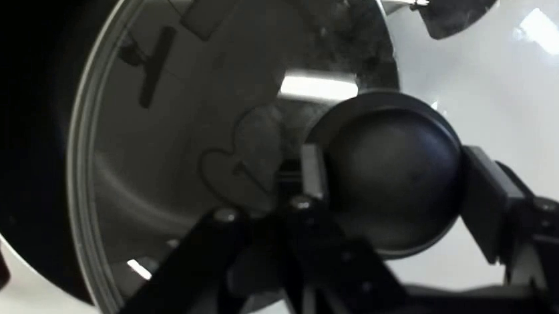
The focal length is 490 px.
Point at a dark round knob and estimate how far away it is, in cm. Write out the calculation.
Location: (388, 142)
Endpoints: (367, 93), (421, 250)
Span in the image = √((421 - 367)² + (250 - 93)²) = 166 px
Actual span ≈ 5.6 cm
Depth = focal length × actual span / span in the image = 490 × 5.6 / 166 = 16.5 cm
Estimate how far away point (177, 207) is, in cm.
22.0
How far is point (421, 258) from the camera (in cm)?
37.7
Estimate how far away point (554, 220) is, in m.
0.120
